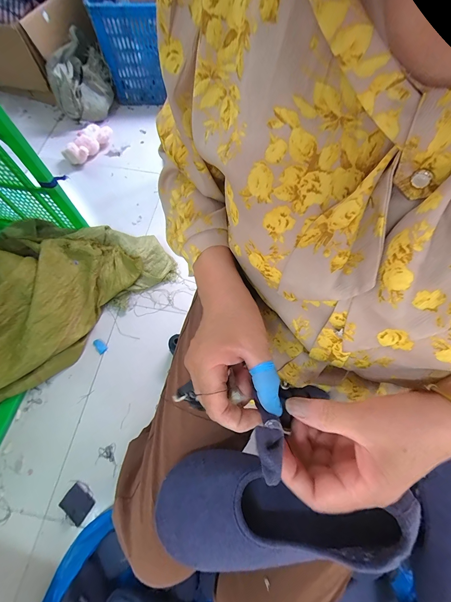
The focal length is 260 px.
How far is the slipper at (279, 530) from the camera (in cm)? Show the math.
Edges: (156, 510), (421, 513)
True size across the line of sight ≈ 25.2 cm
Size in pixels = √((421 - 156)² + (513 - 510)²) = 265 px
Distance from the camera = focal length × true size / size in pixels = 260 × 25.2 / 265 = 24.7 cm
